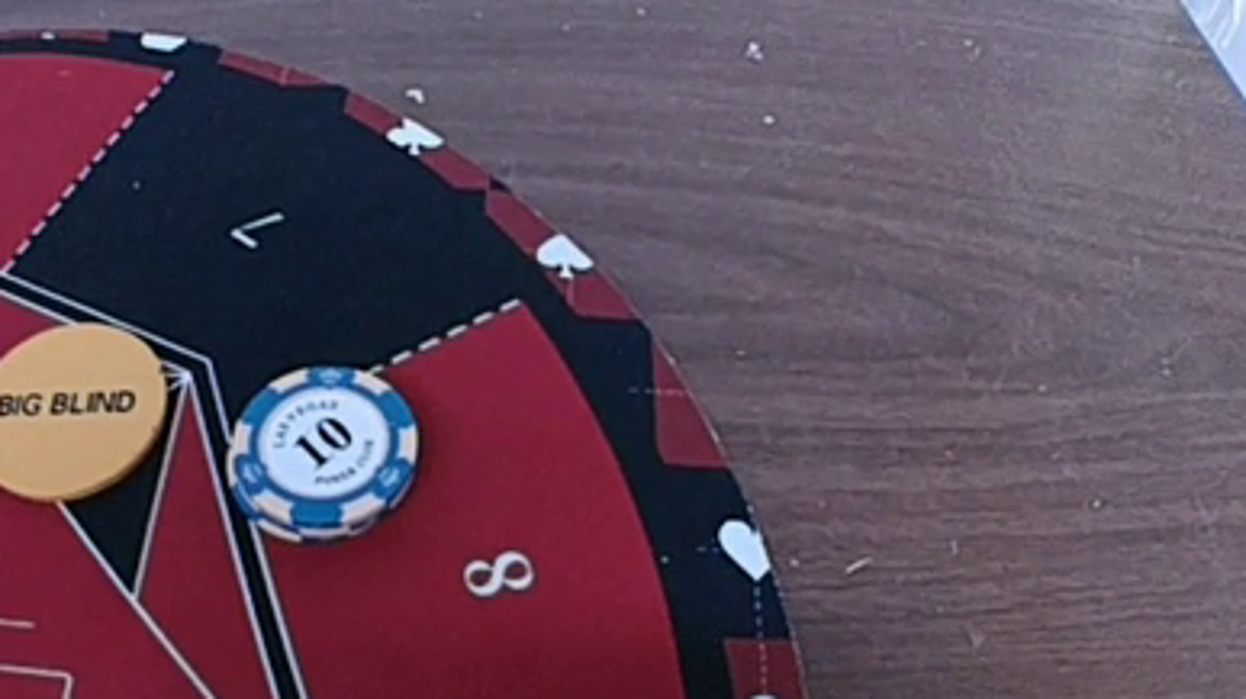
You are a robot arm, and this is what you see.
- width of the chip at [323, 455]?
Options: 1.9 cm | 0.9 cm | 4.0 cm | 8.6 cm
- 4.0 cm
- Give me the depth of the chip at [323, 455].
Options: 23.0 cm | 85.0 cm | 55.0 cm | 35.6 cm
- 23.0 cm
